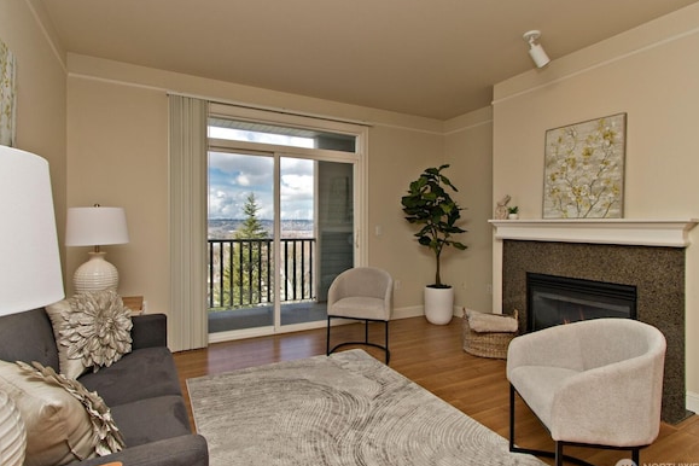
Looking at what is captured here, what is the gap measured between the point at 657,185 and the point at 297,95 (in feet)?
10.6

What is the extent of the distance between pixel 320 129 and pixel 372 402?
115 inches

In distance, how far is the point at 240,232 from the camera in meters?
3.86

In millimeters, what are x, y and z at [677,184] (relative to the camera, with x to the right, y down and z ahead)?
(2146, -320, 2449)

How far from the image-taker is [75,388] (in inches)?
44.2

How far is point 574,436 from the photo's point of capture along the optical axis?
150 centimetres

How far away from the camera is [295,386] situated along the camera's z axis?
2.62m

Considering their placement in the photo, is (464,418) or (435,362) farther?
(435,362)

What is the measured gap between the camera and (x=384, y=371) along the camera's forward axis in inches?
115

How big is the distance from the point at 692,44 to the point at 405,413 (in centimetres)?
297

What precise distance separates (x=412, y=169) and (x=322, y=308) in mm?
2104

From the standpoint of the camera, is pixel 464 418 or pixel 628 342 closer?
pixel 628 342

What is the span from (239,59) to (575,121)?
2834mm

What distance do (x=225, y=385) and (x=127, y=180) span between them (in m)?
1.99

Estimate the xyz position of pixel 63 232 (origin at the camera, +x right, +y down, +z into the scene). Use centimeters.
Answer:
(-222, 0, 276)

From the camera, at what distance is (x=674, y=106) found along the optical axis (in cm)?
245

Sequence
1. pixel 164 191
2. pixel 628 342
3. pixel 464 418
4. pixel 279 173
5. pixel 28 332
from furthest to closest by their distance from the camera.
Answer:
pixel 279 173, pixel 164 191, pixel 464 418, pixel 628 342, pixel 28 332

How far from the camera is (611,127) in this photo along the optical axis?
2756 mm

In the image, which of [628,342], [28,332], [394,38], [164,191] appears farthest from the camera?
[164,191]

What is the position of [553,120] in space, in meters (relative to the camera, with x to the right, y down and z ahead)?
(1.73, -0.96, 3.15)

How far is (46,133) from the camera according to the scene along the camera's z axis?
2394 mm

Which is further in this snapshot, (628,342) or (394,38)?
(394,38)

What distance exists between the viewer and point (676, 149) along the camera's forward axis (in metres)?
2.45
